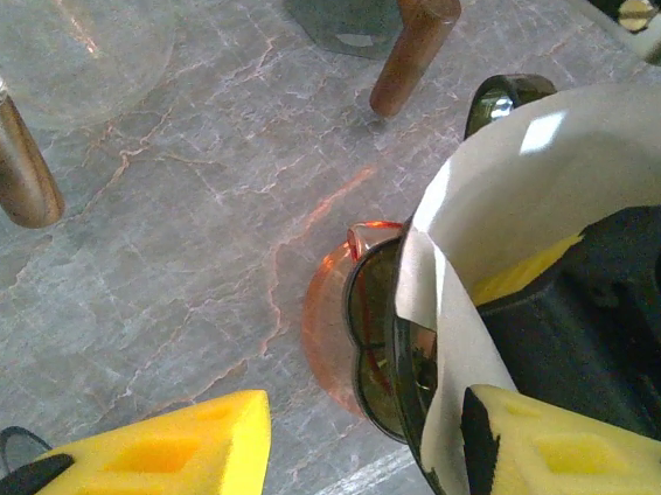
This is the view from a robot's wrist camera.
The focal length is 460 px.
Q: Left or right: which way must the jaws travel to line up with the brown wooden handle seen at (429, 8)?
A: right
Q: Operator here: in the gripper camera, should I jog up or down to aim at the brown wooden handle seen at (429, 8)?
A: up
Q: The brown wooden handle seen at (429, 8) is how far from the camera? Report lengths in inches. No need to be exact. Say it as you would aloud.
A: seven inches
